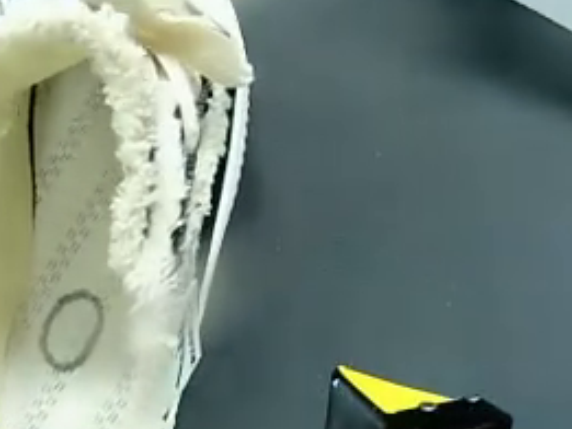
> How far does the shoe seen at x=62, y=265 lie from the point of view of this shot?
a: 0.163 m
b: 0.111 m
a: 0.163 m
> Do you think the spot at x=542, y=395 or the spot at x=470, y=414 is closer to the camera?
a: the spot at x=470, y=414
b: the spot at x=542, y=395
a: the spot at x=470, y=414
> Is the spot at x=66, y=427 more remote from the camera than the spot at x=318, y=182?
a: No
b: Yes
a: No
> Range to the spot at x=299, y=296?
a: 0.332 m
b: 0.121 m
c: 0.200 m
c: 0.200 m
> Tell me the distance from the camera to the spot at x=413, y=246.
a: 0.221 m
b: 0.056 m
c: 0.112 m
a: 0.221 m
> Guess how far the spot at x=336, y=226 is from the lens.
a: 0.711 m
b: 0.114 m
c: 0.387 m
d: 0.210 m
d: 0.210 m
